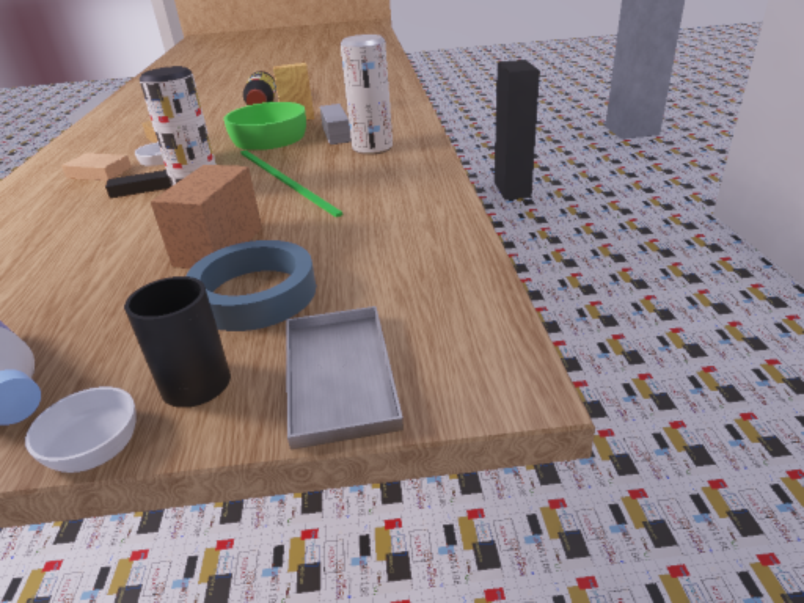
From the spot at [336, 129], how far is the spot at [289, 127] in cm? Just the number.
6.4

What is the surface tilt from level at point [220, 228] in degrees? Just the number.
90

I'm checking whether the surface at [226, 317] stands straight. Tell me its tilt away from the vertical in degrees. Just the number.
0

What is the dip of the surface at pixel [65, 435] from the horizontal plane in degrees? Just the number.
0

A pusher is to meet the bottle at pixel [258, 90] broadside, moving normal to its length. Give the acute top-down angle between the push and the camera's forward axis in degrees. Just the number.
84

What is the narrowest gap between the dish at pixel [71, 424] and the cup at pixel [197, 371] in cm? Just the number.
1.6

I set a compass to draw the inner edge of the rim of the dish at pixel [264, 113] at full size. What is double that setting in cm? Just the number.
10.4

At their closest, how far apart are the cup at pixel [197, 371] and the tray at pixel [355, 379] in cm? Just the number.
3.9

